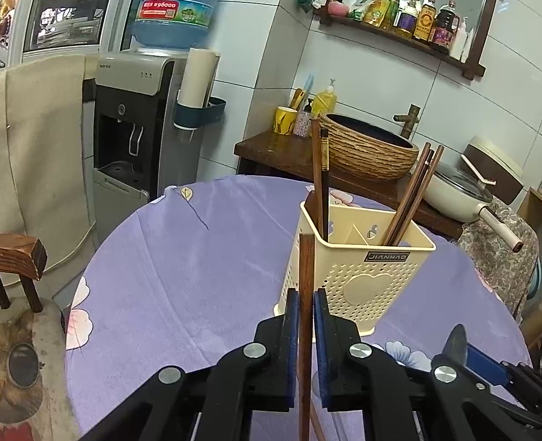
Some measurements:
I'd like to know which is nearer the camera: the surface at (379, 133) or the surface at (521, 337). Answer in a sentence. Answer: Comparing how far the surface at (379, 133) and the surface at (521, 337) are from the camera, the nearer is the surface at (521, 337).
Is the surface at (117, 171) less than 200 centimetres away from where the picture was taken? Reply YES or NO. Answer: YES
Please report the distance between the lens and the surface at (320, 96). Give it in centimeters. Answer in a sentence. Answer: The surface at (320, 96) is at a depth of 108.0 centimetres.
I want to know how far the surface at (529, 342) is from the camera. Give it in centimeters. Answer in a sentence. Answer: The distance between the camera and the surface at (529, 342) comes out to 73.3 centimetres.
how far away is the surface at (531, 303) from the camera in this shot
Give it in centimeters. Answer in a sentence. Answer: The surface at (531, 303) is at a depth of 83.4 centimetres.
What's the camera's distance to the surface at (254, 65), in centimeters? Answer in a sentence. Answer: The camera is separated from the surface at (254, 65) by 80.6 centimetres.
